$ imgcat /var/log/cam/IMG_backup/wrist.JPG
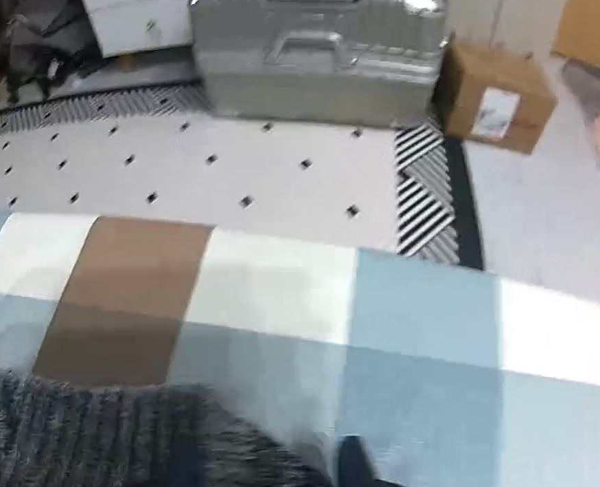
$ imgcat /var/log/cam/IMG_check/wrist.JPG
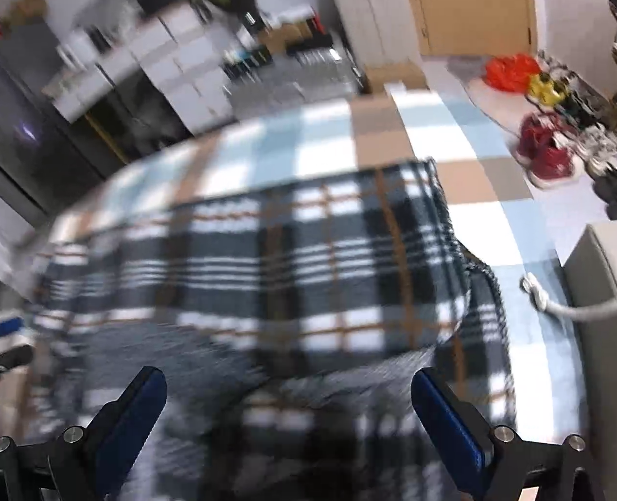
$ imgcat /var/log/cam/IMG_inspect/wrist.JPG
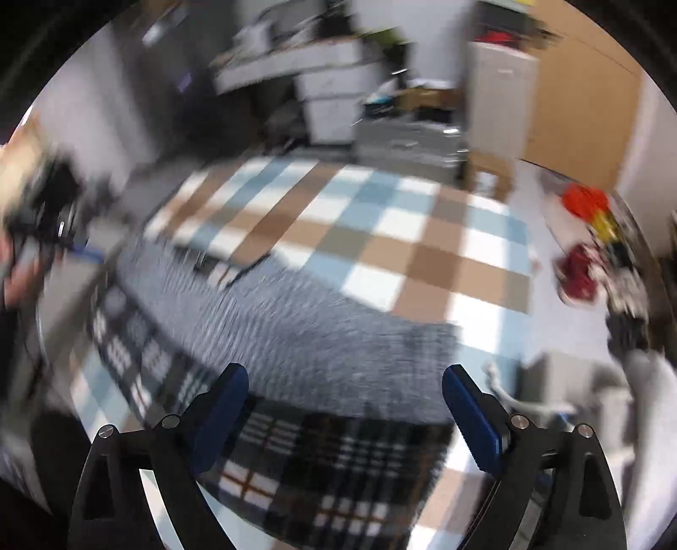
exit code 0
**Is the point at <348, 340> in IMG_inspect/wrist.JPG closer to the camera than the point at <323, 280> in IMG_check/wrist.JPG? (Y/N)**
N.

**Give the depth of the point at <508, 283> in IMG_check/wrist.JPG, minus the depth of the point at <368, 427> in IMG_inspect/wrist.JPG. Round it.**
-4 cm.

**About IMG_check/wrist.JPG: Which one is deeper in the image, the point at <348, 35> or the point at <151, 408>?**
The point at <348, 35>.

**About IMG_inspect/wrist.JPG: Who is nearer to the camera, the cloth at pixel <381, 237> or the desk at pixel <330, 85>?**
The cloth.

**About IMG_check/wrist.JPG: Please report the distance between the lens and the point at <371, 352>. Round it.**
About 15 cm.

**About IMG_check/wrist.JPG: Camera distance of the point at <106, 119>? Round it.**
About 129 cm.

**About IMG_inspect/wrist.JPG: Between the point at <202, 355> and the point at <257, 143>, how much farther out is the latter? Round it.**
About 129 cm.

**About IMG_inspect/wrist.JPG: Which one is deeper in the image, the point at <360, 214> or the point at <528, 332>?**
The point at <360, 214>.

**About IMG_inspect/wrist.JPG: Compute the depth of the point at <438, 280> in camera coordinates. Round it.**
About 29 cm.

